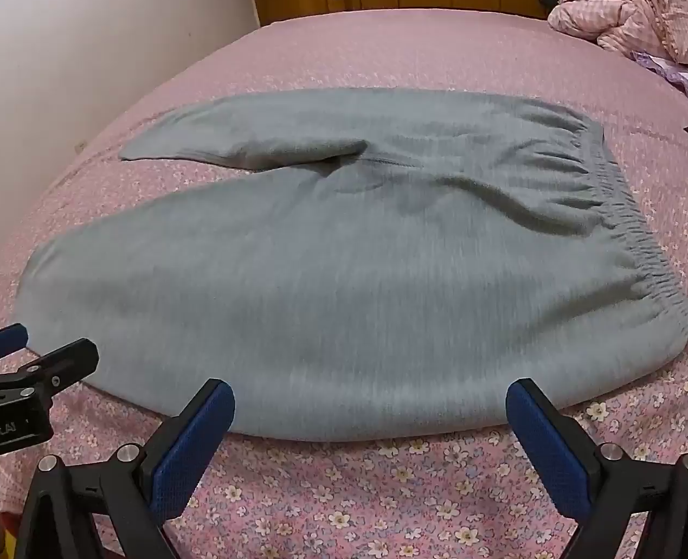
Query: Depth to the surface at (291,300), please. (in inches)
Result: Roughly 8.4 in from the viewpoint.
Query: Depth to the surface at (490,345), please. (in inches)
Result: Roughly 6.8 in from the viewpoint.
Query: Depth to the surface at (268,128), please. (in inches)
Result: Roughly 13.9 in from the viewpoint.
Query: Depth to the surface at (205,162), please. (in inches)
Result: Roughly 13.9 in from the viewpoint.
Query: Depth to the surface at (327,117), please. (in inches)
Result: Roughly 13.7 in from the viewpoint.
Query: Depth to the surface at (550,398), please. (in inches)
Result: Roughly 5.8 in from the viewpoint.
